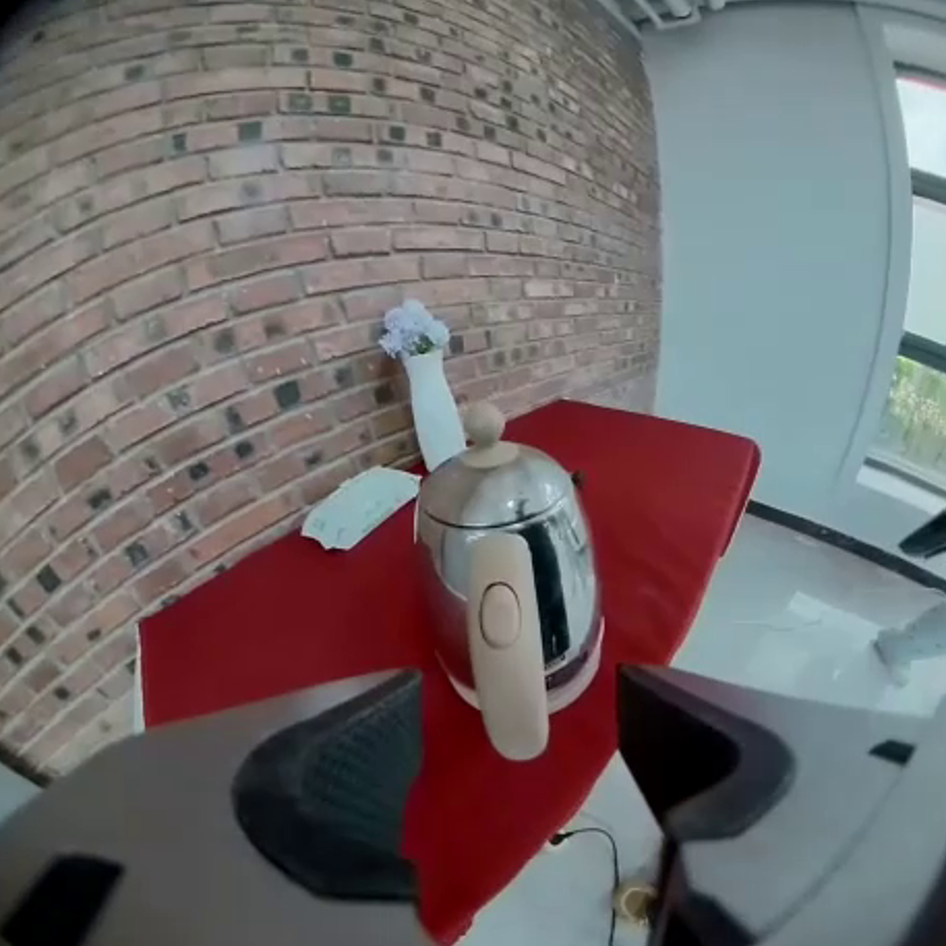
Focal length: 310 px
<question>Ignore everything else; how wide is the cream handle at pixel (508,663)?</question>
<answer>3.2 centimeters</answer>
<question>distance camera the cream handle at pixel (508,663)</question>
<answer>12.9 centimeters</answer>
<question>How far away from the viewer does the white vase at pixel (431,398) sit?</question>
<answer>56.5 centimeters</answer>
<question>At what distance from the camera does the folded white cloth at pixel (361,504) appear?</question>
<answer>48.7 centimeters</answer>
